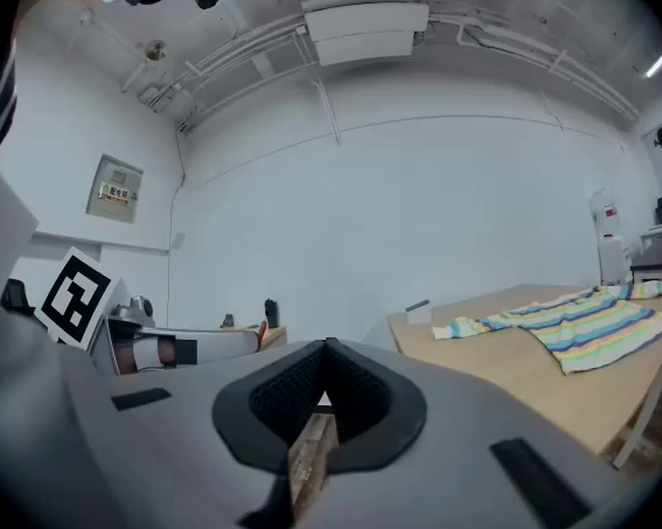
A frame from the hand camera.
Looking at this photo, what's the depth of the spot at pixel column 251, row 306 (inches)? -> 49.1 in
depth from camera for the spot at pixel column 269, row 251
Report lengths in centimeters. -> 122.6 cm
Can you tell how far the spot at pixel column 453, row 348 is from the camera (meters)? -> 0.443 m
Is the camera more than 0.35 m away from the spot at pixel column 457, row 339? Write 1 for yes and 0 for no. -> 1
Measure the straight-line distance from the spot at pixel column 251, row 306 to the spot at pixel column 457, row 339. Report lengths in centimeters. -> 125.8 cm
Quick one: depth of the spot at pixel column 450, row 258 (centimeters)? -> 98.3 cm
